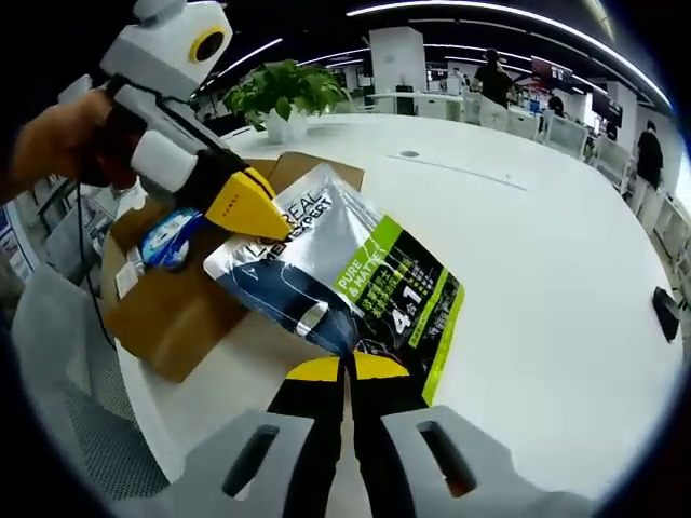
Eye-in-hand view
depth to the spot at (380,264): 150 mm
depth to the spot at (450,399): 114 mm
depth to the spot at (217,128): 2289 mm
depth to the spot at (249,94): 515 mm
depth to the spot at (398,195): 308 mm
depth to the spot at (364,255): 146 mm
